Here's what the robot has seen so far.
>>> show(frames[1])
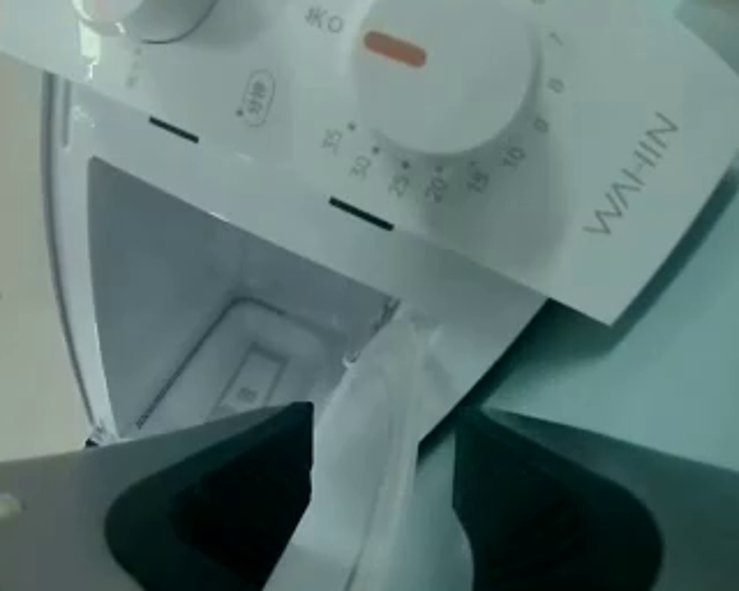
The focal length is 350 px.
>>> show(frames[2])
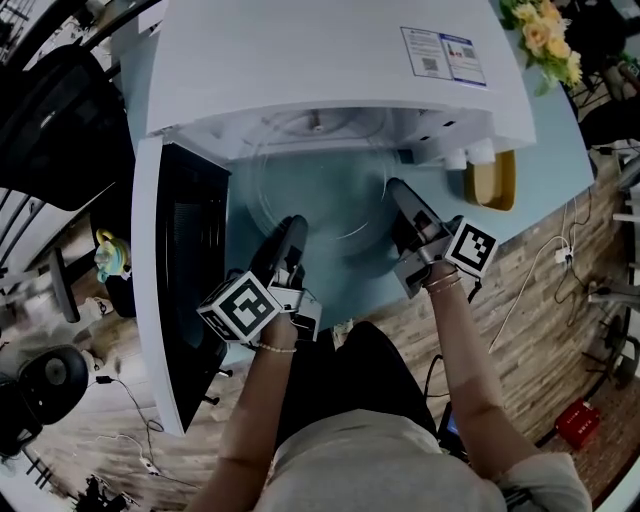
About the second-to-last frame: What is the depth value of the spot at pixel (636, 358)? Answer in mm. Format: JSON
{"answer_mm": 96}

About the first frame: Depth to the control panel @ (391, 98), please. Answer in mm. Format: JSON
{"answer_mm": 54}

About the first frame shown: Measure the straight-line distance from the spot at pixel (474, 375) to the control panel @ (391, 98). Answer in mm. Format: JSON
{"answer_mm": 131}

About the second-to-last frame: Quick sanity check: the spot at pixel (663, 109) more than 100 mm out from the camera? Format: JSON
{"answer": false}

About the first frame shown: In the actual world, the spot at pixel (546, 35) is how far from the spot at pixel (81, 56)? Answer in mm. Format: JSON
{"answer_mm": 125}

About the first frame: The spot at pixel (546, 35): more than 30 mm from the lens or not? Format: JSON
{"answer": true}

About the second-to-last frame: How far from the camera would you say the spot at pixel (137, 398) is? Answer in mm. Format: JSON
{"answer_mm": 289}

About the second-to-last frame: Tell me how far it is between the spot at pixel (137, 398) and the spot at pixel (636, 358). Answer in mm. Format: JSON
{"answer_mm": 359}

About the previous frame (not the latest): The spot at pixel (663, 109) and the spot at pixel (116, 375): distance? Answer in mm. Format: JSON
{"answer_mm": 331}

